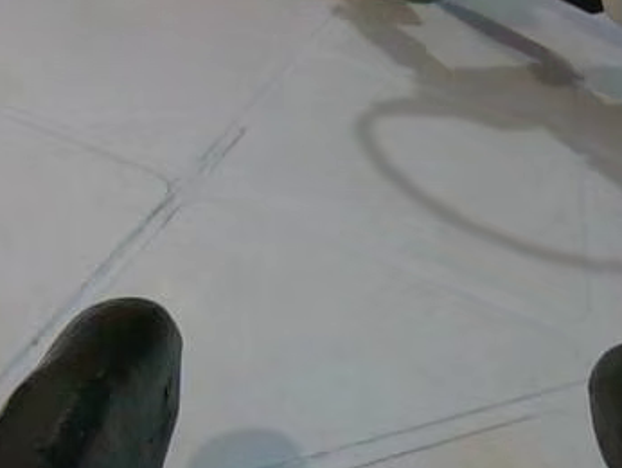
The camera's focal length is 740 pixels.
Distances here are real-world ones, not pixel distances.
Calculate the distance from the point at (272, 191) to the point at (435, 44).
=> about 0.151 m
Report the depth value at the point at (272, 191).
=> about 0.197 m
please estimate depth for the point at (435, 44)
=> about 0.316 m
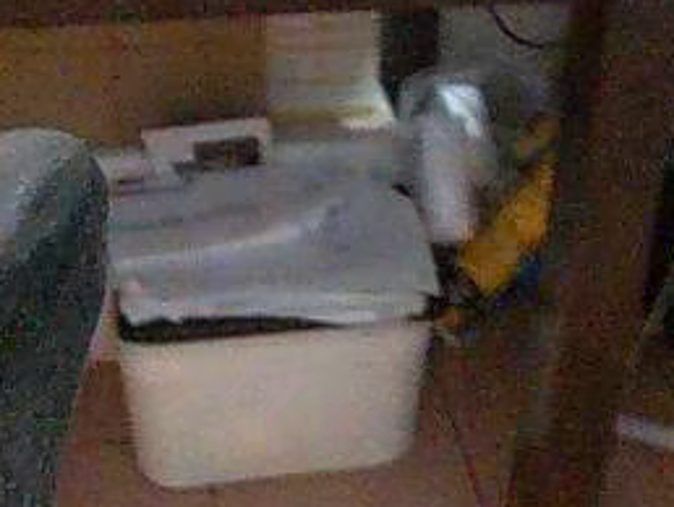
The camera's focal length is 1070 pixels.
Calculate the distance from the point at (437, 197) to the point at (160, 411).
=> about 0.374 m
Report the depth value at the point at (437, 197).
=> about 1.183 m
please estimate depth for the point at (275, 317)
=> about 1.051 m
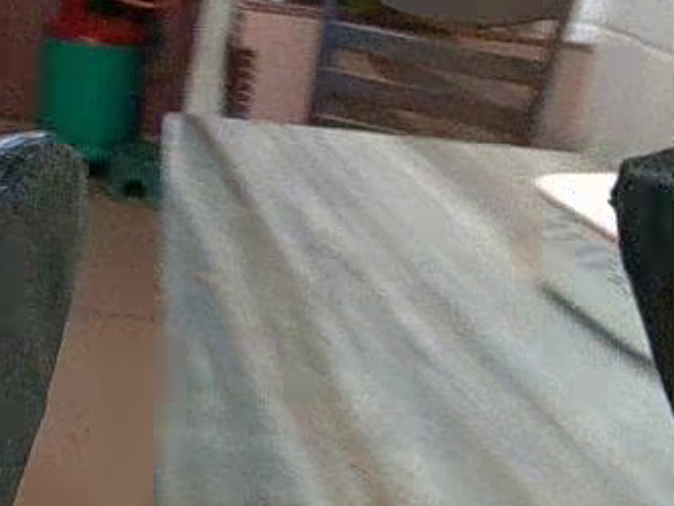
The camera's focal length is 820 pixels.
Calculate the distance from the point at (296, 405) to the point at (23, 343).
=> about 0.208 m
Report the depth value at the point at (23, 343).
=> about 0.079 m
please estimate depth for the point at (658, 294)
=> about 0.095 m
